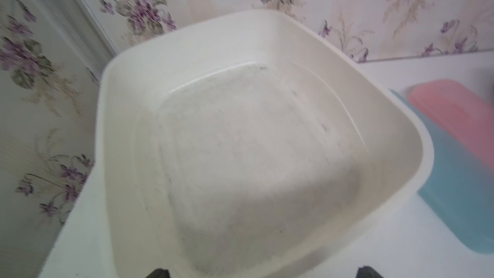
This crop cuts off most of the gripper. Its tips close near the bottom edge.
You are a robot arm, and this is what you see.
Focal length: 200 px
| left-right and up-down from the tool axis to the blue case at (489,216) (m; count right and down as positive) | [0.220, 0.039] |
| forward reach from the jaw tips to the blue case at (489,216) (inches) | 3.4 |
